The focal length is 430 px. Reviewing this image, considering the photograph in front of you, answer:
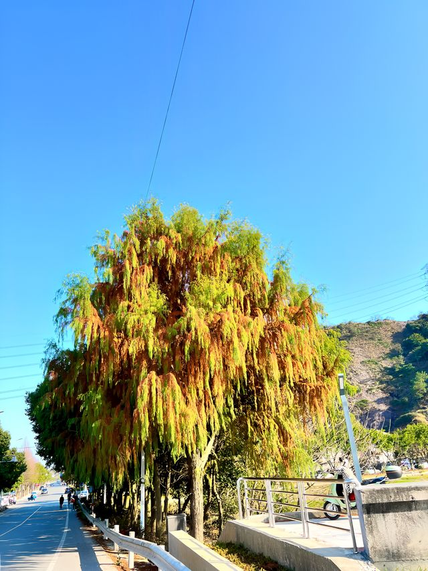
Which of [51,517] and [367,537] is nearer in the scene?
[367,537]

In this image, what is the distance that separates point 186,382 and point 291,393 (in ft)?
11.2

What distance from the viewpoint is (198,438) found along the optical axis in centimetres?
1145

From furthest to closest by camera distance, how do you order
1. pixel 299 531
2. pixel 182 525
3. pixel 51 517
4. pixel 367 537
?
pixel 51 517 → pixel 182 525 → pixel 299 531 → pixel 367 537

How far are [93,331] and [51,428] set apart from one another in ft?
43.6

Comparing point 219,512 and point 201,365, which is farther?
point 219,512

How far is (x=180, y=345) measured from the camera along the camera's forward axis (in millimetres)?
11281

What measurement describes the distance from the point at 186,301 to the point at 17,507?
2712 inches

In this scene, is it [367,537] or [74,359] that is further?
[74,359]

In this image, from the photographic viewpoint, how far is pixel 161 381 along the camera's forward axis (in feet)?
35.1

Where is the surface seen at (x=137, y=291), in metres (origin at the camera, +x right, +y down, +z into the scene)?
(-2.10, 0.16, 11.83)

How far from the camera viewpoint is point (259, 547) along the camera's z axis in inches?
327

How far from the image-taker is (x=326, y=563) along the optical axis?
529cm

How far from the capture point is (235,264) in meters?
12.9

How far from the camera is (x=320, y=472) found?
22.3 metres

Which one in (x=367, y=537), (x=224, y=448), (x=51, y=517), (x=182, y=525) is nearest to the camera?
(x=367, y=537)

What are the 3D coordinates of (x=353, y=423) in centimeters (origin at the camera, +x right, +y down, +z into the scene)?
(825, 815, 2555)

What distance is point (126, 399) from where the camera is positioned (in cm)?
1155

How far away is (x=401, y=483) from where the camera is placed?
5.59 meters

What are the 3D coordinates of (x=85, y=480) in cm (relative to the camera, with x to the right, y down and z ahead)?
(-462, 702, 1556)

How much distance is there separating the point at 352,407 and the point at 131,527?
763 inches

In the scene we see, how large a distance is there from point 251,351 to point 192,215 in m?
4.41

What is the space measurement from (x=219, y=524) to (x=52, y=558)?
7618 millimetres
